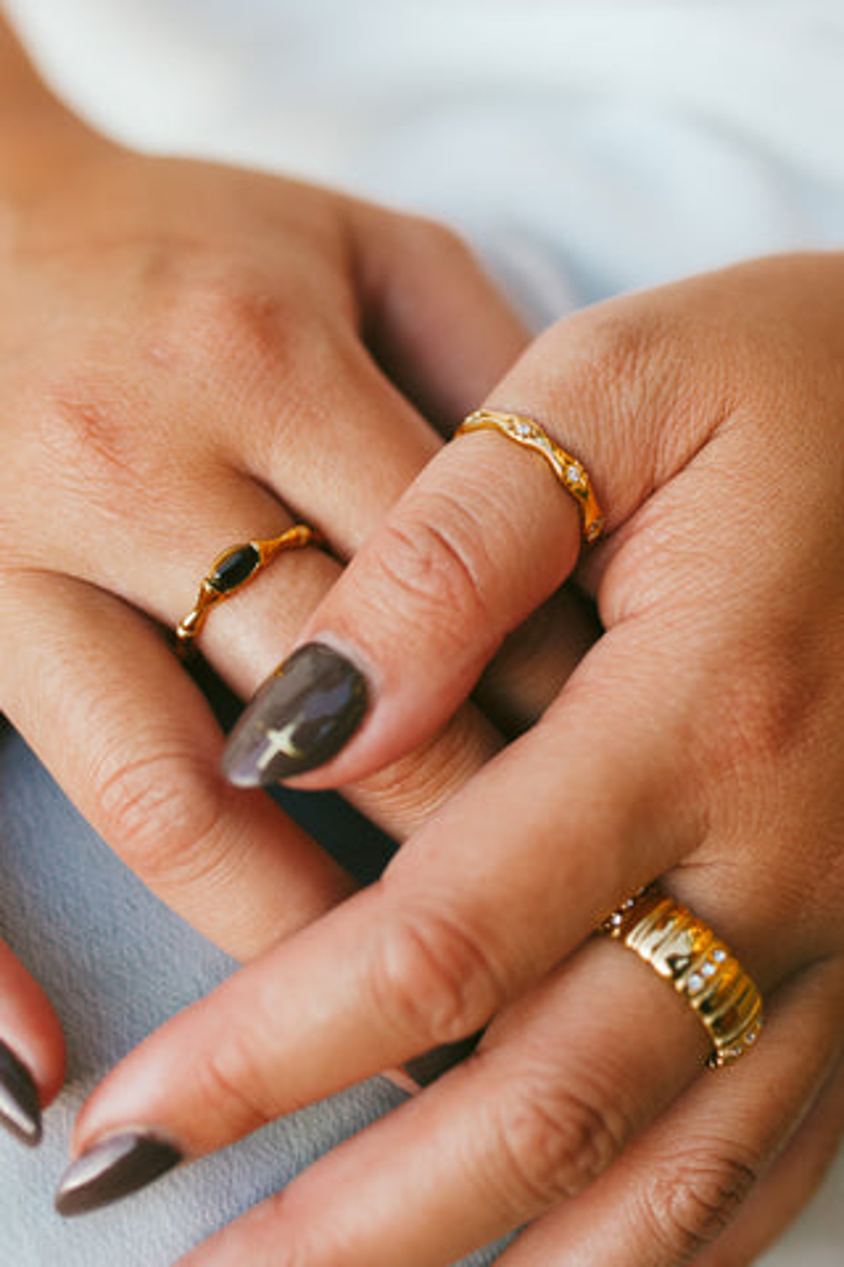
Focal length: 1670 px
* **closest between the gold jewelry located at [692, 970] and point [196, 230]:** gold jewelry located at [692, 970]
* **point [705, 463] depth (from camera) (centimetres):** 19.2
* **distance from camera to point [394, 988] (centimetres):** 16.7
* **viewer distance to point [272, 1043] (centimetres):** 16.9
* **Euclidean the gold jewelry located at [692, 970]–point [196, 230] (centimetres):** 11.7
* **point [394, 988] → point [272, 1043] length (centimetres):** 1.4
